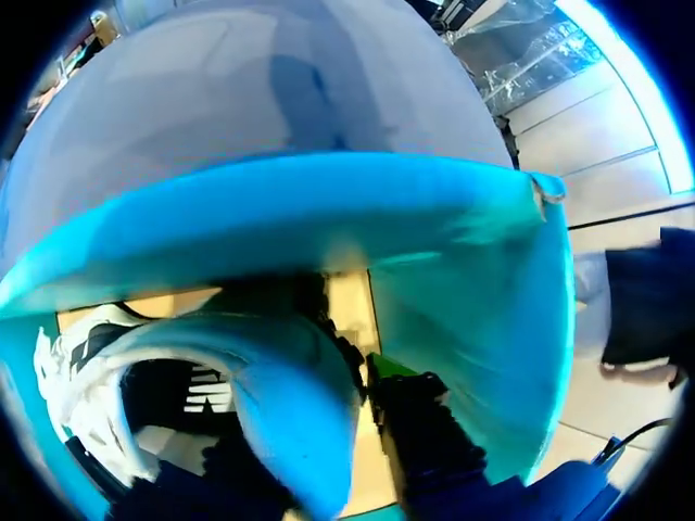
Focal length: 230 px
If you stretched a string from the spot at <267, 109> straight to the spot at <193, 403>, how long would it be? About 227 mm.
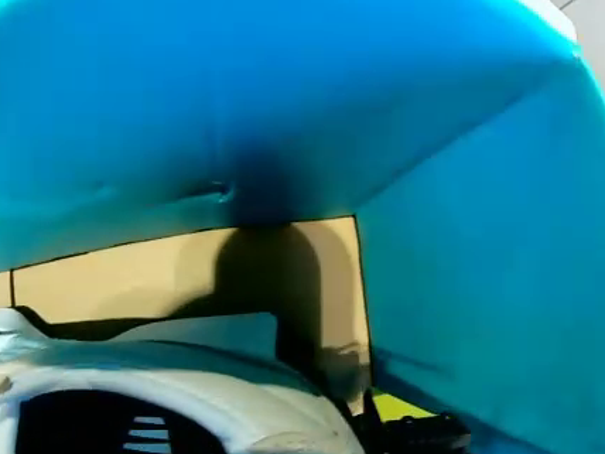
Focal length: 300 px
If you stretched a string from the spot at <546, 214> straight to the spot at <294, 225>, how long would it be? About 117 mm.
